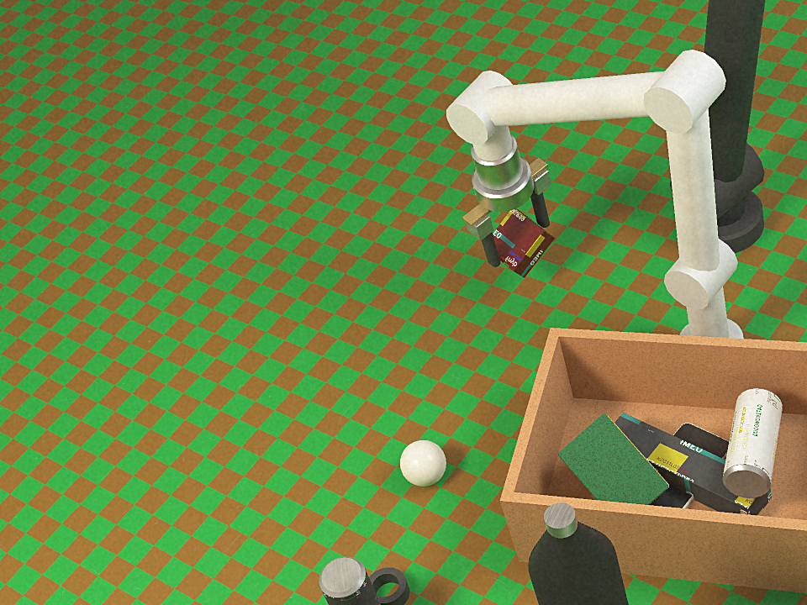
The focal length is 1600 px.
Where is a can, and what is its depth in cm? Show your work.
Location: (752, 443)
Edges: (730, 439), (776, 447)
Apparent span = √((776 - 730)² + (447 - 439)²) = 47 px
Real span ≈ 5.2 cm
Depth = focal length × real span / apparent span = 1600 × 5.2 / 47 = 177.0 cm
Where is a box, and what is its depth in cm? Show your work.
Location: (520, 242)
Edges: (498, 227), (539, 258)
Apparent span = √((539 - 498)² + (258 - 227)²) = 51 px
Real span ≈ 6.9 cm
Depth = focal length × real span / apparent span = 1600 × 6.9 / 51 = 216.5 cm
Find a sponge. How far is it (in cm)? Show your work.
Location: (612, 465)
Edges: (589, 491), (637, 449)
Apparent span = √((637 - 589)² + (491 - 449)²) = 64 px
Real span ≈ 7.4 cm
Depth = focal length × real span / apparent span = 1600 × 7.4 / 64 = 185.0 cm
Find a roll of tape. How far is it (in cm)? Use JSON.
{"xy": [390, 577], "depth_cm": 188.7}
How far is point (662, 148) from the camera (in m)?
2.31
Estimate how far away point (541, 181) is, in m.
2.05
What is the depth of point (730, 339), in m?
1.87
